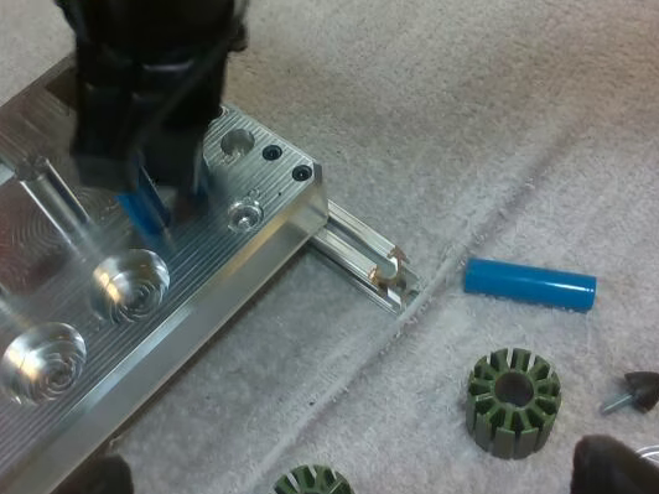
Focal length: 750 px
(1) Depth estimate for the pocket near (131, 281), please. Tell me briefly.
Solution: 36.7 cm.
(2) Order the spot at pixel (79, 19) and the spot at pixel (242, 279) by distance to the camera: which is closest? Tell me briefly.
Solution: It's the spot at pixel (79, 19).
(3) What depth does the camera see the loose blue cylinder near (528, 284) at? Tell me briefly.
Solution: Somewhere near 38.9 cm.
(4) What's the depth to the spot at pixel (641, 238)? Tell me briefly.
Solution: Depth: 40.9 cm.
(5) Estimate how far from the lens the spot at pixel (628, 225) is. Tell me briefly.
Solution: The depth is 41.4 cm.
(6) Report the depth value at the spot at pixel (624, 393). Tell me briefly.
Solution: I'd say 36.0 cm.
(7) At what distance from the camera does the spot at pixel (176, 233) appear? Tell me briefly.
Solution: 37.8 cm, roughly.
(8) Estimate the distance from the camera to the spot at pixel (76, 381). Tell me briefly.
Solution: 34.3 cm.
